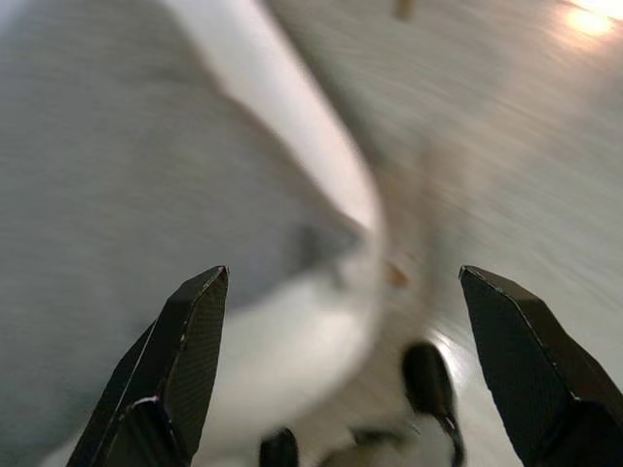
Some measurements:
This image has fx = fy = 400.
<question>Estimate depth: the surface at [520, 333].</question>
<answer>82 millimeters</answer>
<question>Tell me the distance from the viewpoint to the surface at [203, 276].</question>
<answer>105 millimeters</answer>
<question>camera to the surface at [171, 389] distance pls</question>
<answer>71 millimeters</answer>
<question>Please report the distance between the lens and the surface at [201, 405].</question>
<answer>83 millimeters</answer>
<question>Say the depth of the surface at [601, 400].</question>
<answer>65 millimeters</answer>
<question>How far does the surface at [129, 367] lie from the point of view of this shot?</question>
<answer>72 millimeters</answer>
